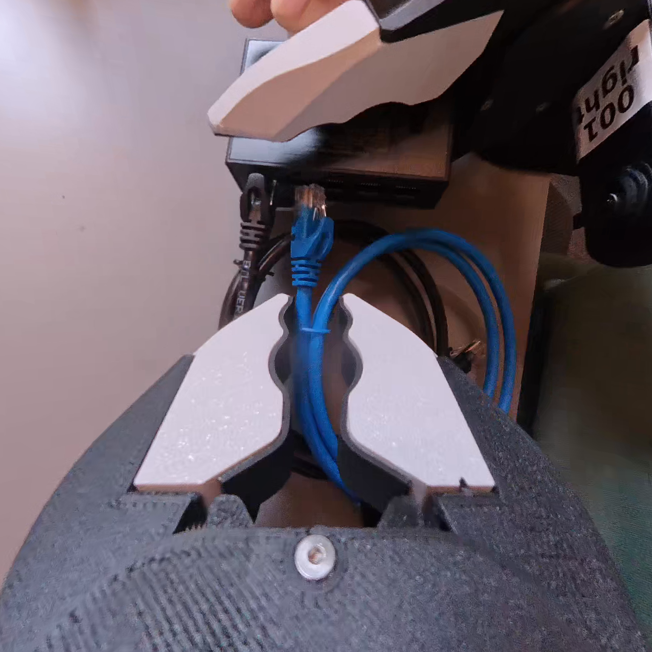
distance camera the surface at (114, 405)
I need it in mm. 135 millimeters
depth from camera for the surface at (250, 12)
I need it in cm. 11.5 centimeters
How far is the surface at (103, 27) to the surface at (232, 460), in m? 0.203 meters
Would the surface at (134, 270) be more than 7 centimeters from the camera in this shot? yes
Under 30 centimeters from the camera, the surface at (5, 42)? yes
